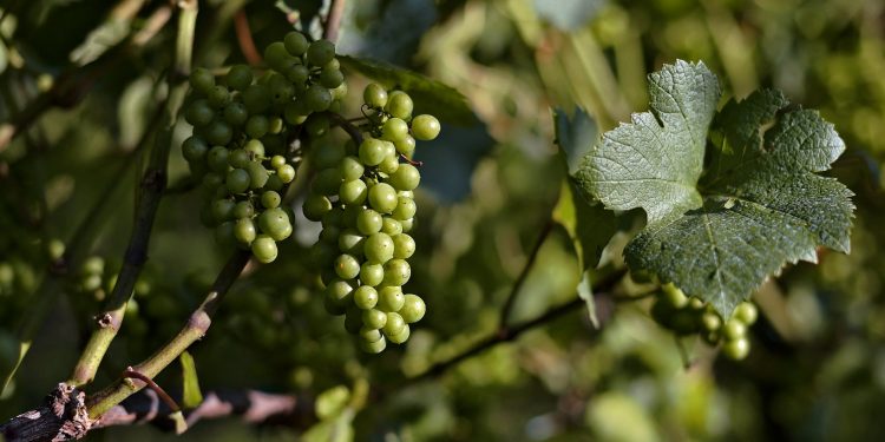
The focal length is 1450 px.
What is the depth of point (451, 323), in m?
0.999
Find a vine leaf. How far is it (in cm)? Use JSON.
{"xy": [723, 196], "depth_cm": 72.0}
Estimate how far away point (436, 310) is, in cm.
99.9
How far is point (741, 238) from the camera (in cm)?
67.2
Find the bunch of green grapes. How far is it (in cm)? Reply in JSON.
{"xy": [369, 221], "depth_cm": 64.3}
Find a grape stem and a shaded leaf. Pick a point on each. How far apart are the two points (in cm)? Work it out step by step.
Grape stem: pixel (528, 325), depth ≈ 79.6 cm
Shaded leaf: pixel (415, 88), depth ≈ 72.5 cm
Gap across the image ≈ 13.8 cm
Depth gap = 79.6 - 72.5 = 7.1 cm
Total distance = √(gap across the image² + depth gap²) = √(13.8² + 7.1²) = 15.5 cm
